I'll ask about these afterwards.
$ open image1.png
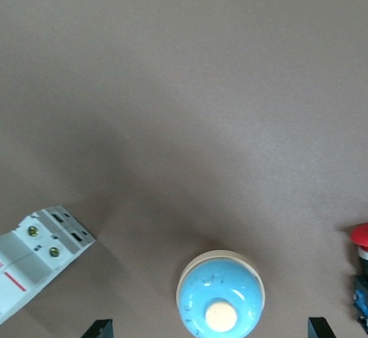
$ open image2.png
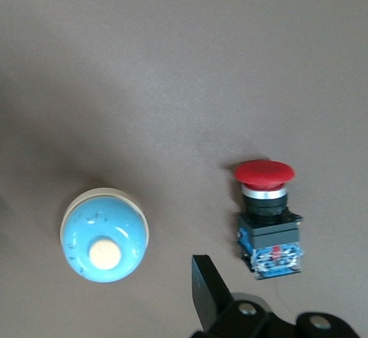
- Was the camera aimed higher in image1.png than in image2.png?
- Yes
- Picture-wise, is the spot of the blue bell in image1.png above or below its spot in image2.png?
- Below
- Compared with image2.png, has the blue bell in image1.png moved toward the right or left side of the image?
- Right
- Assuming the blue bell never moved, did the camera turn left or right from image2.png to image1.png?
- Left
